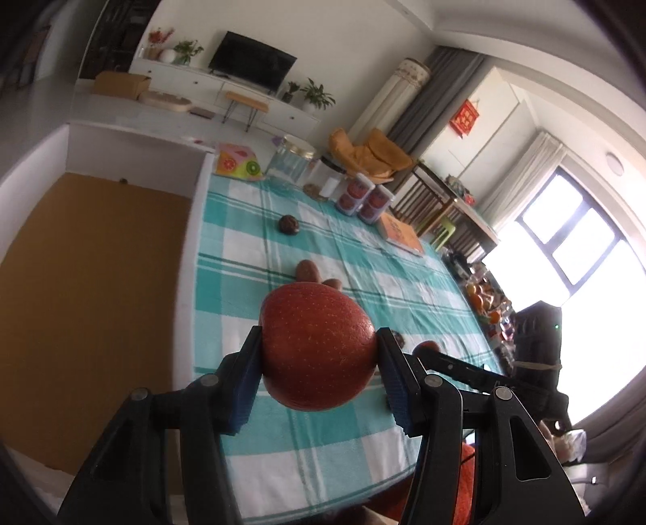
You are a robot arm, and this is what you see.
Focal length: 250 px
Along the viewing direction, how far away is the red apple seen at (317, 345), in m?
~0.099 meters.
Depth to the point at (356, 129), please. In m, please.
~2.691 meters.
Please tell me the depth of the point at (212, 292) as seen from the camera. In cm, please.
~31.6 centimeters.
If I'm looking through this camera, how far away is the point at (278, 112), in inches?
~93.0 inches.
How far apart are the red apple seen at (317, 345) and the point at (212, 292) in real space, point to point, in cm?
~26.2 centimeters.
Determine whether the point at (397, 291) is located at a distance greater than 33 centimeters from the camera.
Yes.
